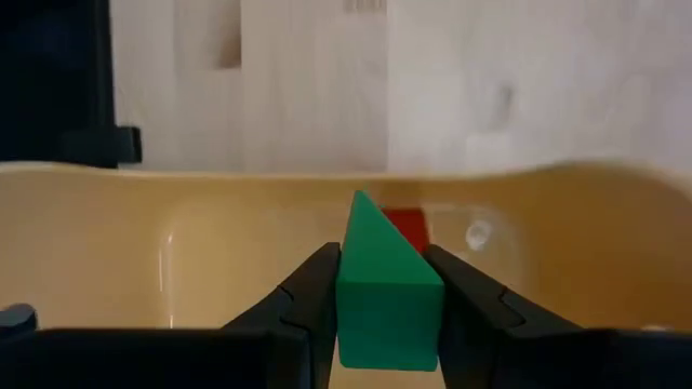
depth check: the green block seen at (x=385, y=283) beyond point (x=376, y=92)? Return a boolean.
false
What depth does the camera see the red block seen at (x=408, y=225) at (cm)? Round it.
21 centimetres
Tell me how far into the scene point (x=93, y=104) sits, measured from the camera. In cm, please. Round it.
24 centimetres
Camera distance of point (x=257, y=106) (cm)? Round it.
23 centimetres
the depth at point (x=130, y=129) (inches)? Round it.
9 inches
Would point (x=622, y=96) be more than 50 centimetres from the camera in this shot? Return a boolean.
false
